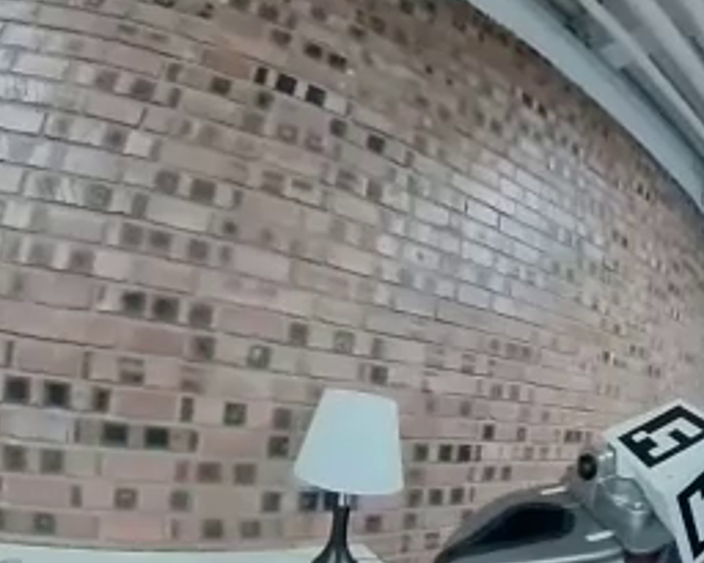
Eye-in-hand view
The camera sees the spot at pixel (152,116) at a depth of 0.807 meters.
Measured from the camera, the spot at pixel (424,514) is 0.907 meters away.
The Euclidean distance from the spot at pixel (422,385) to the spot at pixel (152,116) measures 0.820 meters.
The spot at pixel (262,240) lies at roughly 0.861 meters from the camera.
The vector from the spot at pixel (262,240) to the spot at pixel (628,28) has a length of 1.558 meters.
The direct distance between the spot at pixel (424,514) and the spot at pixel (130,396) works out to 0.723 meters.
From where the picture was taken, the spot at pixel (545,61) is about 1.365 meters away.
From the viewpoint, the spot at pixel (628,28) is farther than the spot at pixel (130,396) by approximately 0.604 meters.
